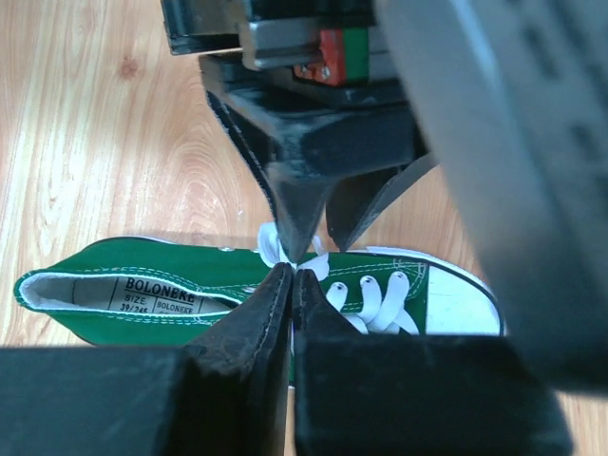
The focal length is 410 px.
point (x=107, y=126) depth from viewpoint: 271 mm
Euclidean point (x=406, y=178)–point (x=175, y=68): 216 mm
point (x=362, y=294) camera depth: 220 mm
